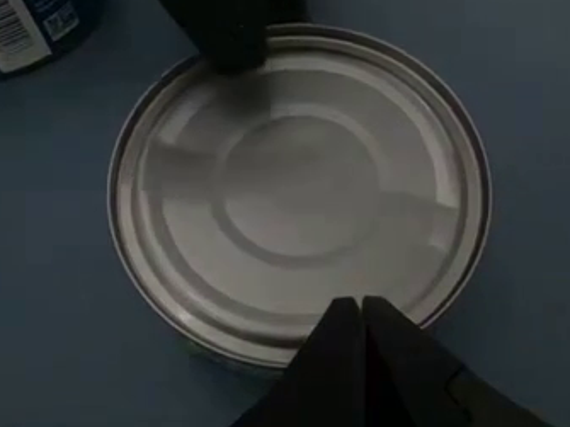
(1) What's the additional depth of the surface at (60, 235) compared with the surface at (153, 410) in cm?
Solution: about 3.0cm
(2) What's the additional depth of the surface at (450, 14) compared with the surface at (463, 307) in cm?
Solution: about 5.7cm
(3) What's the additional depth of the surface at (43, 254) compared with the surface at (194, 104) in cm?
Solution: about 3.2cm
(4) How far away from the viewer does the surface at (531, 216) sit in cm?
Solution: about 16.4cm
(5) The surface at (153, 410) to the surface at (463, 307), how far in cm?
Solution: about 8.8cm
